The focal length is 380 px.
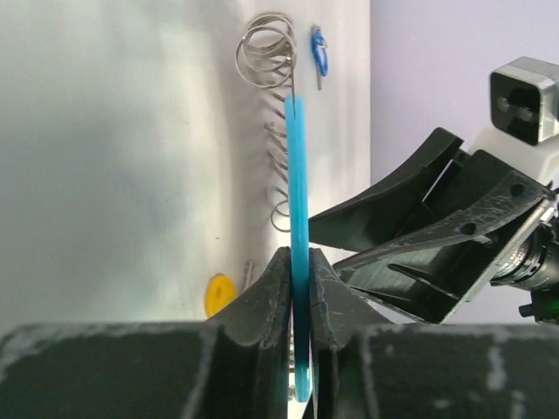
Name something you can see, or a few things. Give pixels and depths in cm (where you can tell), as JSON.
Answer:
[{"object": "flat cyan plastic tag", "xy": [296, 218], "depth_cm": 11.8}, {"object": "blue-headed key", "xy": [320, 50], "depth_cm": 32.1}, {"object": "wire coils", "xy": [268, 48]}]

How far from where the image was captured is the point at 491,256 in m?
0.198

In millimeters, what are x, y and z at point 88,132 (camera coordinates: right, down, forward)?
(-52, -21, 107)

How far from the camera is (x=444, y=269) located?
21.3 cm

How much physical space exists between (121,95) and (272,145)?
12.7 cm

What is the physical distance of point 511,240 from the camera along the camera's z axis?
19.3cm

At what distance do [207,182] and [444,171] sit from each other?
0.522 ft

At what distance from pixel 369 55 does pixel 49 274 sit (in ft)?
2.118

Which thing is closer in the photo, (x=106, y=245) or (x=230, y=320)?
(x=230, y=320)

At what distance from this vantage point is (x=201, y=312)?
6.51 inches

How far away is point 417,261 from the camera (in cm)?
20.4

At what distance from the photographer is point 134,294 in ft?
0.414

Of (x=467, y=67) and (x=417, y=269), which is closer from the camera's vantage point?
(x=417, y=269)

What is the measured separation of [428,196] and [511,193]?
0.190 ft

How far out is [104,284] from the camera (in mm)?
114

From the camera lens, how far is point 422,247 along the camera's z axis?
19.6 cm

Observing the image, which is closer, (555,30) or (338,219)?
(338,219)

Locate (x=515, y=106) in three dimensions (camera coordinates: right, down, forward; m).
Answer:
(0.138, -0.060, 0.210)
